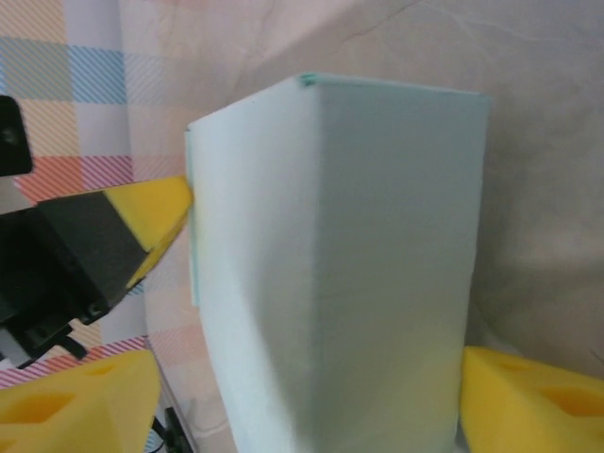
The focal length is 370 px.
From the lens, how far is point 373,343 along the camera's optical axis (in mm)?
75

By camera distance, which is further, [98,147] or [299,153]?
[98,147]

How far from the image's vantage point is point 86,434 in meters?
0.065

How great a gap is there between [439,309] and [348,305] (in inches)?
0.92

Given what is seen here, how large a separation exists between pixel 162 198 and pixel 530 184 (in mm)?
157

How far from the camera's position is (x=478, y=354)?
8.3 centimetres

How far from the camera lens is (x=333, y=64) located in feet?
0.488

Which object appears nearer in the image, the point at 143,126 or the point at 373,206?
the point at 373,206

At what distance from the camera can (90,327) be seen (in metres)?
0.672

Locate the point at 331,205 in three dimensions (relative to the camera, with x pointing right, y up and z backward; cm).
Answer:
(0.6, 0.4, -6.5)

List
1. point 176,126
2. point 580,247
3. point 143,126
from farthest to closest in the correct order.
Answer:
point 143,126
point 176,126
point 580,247

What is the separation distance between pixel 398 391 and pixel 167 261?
42.3 cm

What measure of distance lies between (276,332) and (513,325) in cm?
6.4

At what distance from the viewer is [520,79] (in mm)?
90

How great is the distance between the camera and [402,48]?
0.119m

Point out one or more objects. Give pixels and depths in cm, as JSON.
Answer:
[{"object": "box", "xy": [359, 255], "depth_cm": 6.9}]

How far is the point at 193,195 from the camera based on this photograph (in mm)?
197

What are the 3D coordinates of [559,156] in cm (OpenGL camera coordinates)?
(6.0, 1.6, -8.4)
